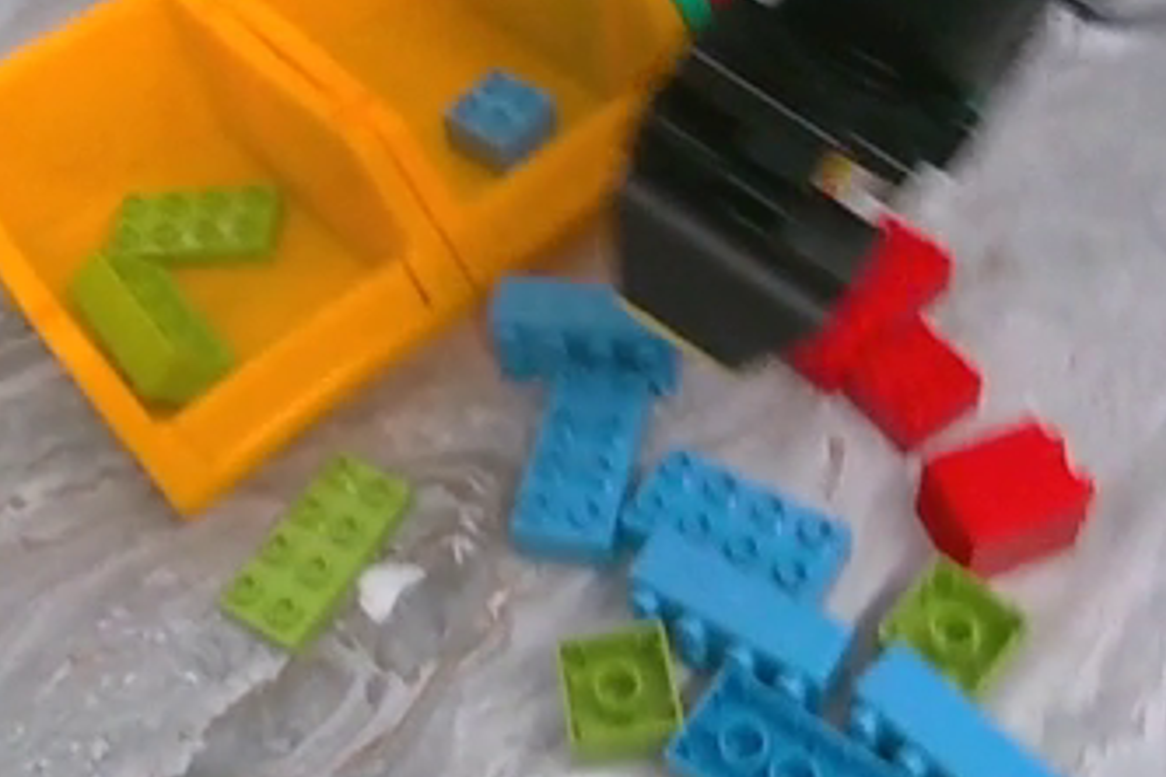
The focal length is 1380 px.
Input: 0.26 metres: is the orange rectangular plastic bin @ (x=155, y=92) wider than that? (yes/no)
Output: No.
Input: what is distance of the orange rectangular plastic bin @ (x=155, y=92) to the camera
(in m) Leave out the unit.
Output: 0.536
